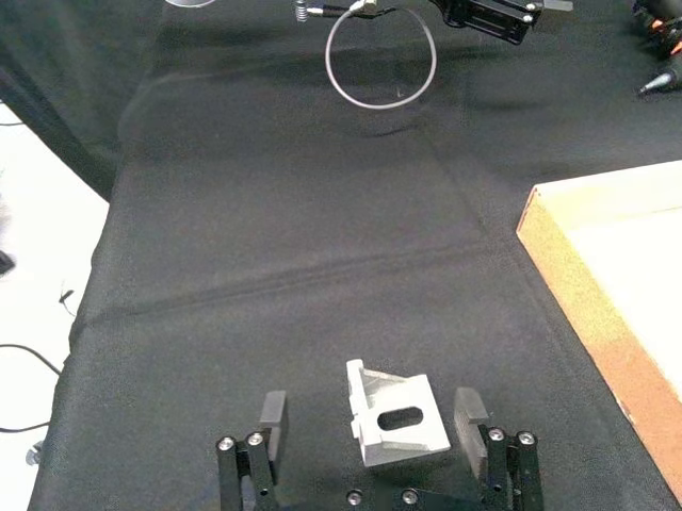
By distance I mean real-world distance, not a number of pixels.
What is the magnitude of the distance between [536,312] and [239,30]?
431mm

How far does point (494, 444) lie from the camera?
130 mm

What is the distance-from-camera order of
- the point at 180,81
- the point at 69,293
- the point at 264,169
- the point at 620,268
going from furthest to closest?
1. the point at 69,293
2. the point at 180,81
3. the point at 264,169
4. the point at 620,268

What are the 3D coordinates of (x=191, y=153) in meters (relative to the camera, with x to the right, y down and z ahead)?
(-0.119, -0.082, 0.335)

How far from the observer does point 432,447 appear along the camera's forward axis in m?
0.186

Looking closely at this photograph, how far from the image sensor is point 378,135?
34.0 centimetres

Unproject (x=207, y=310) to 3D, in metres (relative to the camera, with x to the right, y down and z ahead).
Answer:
(-0.077, 0.031, 0.244)

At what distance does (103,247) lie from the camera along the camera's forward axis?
278 mm

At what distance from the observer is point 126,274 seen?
0.263m

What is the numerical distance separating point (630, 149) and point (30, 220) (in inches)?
60.26

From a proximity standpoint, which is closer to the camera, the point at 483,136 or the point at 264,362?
the point at 264,362

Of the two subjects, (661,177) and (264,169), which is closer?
(661,177)

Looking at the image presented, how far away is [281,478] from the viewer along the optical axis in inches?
7.40

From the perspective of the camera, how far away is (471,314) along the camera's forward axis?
23.6 centimetres

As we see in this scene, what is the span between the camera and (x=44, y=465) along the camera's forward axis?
0.197m

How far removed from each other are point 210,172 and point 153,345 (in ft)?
0.469

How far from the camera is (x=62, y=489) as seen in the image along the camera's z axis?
18.9 centimetres

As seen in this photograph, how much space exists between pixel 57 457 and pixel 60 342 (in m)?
1.012

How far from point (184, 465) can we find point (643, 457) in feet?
0.684

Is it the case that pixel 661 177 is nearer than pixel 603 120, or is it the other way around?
pixel 661 177

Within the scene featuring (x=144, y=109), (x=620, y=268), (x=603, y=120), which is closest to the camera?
(x=620, y=268)

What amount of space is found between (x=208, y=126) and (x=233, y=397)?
24.1cm

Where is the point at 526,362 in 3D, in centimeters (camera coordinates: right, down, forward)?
(9.7, 5.5, 21.7)
